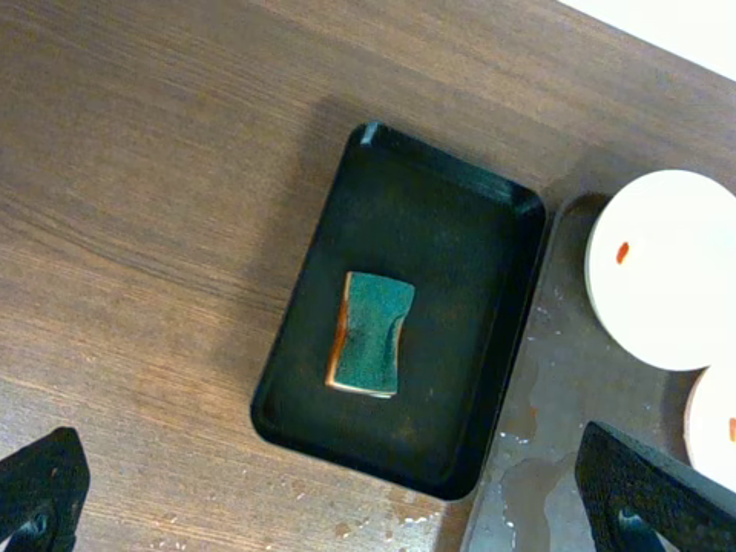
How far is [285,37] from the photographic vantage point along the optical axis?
1.499ft

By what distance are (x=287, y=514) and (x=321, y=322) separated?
0.503 ft

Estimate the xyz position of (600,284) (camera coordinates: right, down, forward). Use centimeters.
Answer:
(21.5, 0.8, 47.6)

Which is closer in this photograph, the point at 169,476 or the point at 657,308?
the point at 169,476

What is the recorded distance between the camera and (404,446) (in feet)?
1.371

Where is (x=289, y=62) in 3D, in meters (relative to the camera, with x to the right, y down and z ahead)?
(-0.073, -0.196, 0.453)

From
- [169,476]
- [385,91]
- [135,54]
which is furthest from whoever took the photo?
[385,91]

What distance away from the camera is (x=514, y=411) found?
45.1 centimetres

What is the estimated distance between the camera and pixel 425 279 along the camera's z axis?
44.8cm

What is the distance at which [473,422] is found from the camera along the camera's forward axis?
17.02 inches

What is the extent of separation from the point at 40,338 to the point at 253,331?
160 millimetres

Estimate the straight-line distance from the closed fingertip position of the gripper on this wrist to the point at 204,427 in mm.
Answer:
322

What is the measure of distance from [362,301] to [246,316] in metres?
0.096

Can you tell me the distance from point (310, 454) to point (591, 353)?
0.916ft

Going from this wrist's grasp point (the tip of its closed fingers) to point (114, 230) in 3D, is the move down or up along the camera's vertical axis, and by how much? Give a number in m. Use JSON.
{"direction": "up", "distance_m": 0.070}

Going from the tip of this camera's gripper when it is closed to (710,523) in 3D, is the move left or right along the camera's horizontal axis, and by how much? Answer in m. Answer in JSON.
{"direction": "right", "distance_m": 0.051}

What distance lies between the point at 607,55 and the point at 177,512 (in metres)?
0.607

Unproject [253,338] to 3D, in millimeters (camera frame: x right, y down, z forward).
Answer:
(-94, 51, 402)

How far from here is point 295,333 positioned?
410 mm

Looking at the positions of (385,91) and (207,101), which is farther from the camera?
(385,91)

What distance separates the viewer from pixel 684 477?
7.3cm

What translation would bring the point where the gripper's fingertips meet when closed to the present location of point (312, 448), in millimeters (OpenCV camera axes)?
(-39, 105, 304)

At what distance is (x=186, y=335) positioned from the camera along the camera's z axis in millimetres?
389

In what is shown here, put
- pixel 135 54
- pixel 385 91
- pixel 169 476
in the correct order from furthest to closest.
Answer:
pixel 385 91, pixel 135 54, pixel 169 476

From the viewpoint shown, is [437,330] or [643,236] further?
[643,236]

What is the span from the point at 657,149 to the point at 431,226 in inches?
10.94

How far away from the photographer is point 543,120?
1.685 ft
